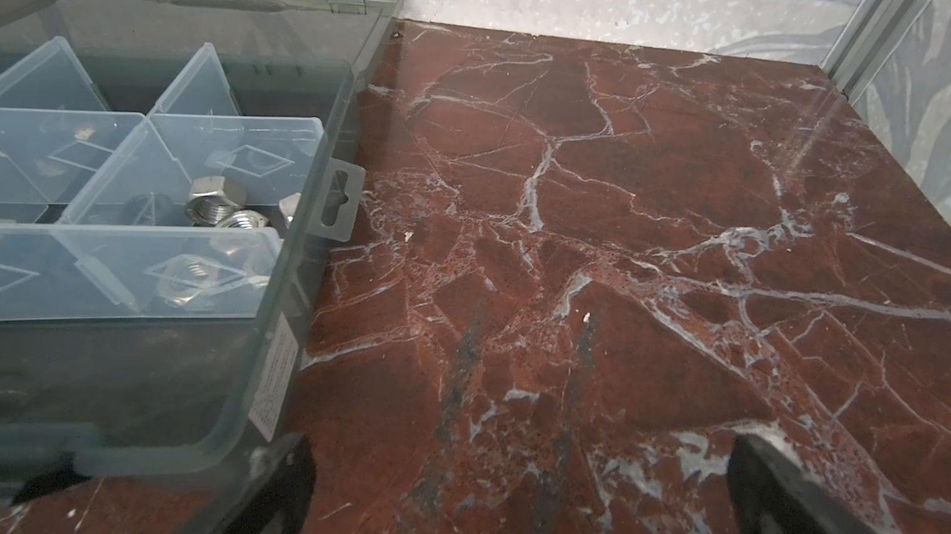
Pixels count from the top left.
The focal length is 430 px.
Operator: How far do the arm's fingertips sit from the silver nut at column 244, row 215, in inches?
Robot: 7.1
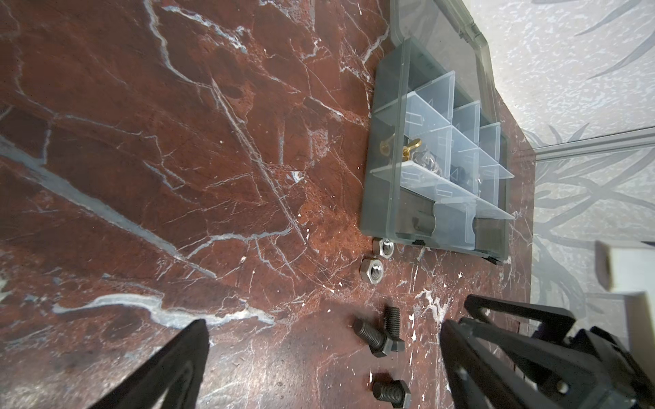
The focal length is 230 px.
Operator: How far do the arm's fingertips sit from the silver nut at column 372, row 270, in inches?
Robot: 6.6
